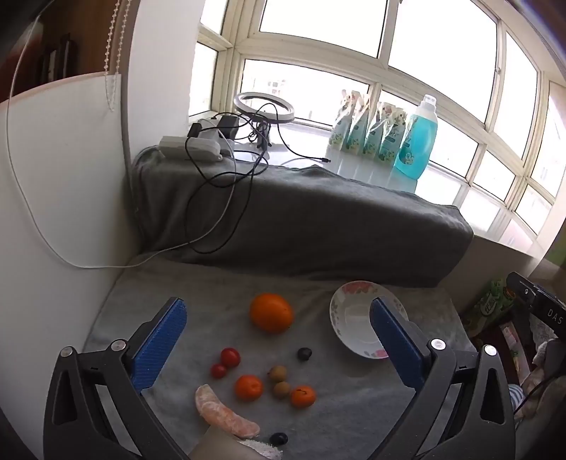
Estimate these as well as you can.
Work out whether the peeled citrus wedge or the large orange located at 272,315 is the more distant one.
the large orange
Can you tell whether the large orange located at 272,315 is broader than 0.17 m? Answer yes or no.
no
